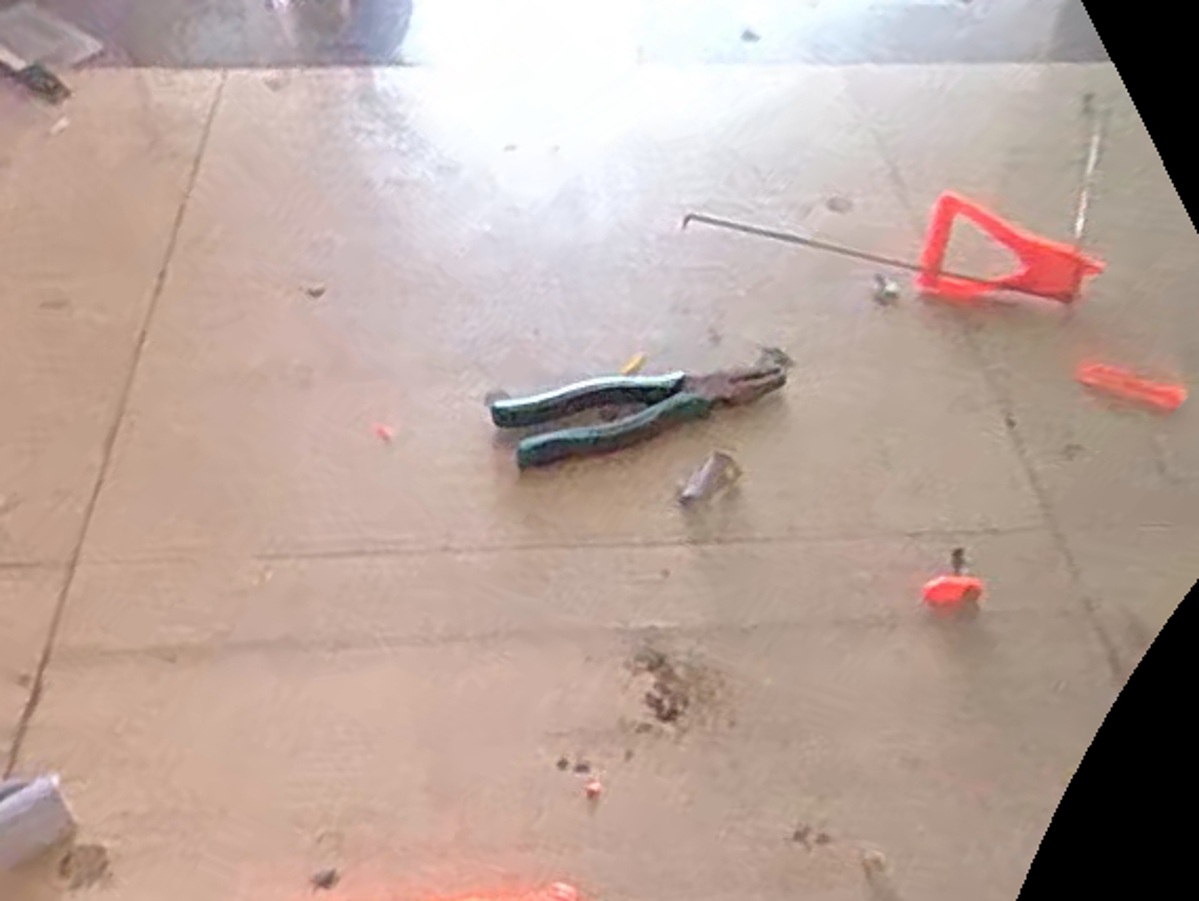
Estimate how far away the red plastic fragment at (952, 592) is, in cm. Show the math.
Opposite edges: (920, 593), (983, 587)
Actual size across the line of sight ≈ 3.6 cm
Apparent size = √((983 − 920)² + (593 − 587)²) = 63 px
Focal length ≈ 1160 px
Distance from the camera = focal length × actual size ÷ apparent size = 1160 × 3.6 ÷ 63 = 66.3 cm
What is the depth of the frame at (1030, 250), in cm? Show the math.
Opposite edges: (937, 198), (1101, 272)
Actual size across the line of sight ≈ 13.4 cm
Apparent size = √((1101 − 937)² + (272 − 198)²) = 180 px
Distance from the camera = focal length × actual size ÷ apparent size = 1160 × 13.4 ÷ 180 = 86.4 cm
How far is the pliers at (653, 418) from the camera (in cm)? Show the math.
Opposite edges: (502, 429), (784, 368)
Actual size across the line of sight ≈ 19.0 cm
Apparent size = √((784 − 502)² + (429 − 368)²) = 289 px
Distance from the camera = focal length × actual size ÷ apparent size = 1160 × 19.0 ÷ 289 = 76.3 cm
